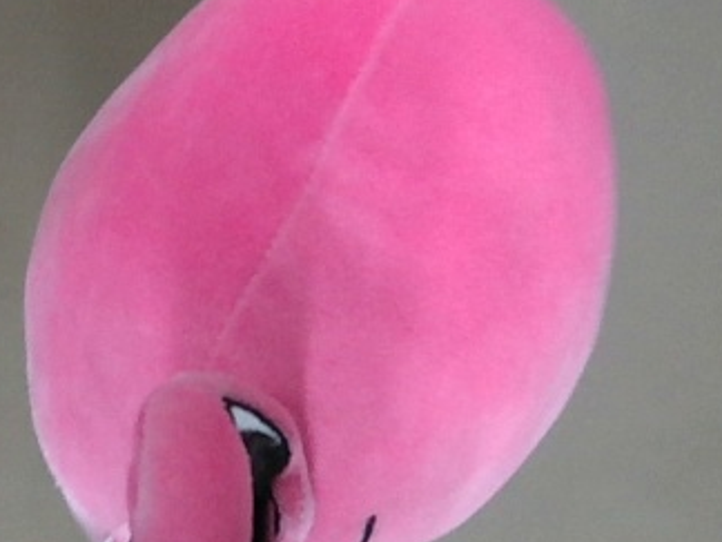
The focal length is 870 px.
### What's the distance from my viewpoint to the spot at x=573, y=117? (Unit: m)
0.193 metres

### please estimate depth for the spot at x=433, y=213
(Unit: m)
0.170 metres

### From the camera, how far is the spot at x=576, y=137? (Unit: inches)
7.6 inches

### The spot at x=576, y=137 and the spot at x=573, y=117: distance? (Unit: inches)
0.2 inches

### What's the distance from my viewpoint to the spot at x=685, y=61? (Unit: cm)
50.6 centimetres

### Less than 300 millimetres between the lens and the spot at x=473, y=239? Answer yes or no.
Yes

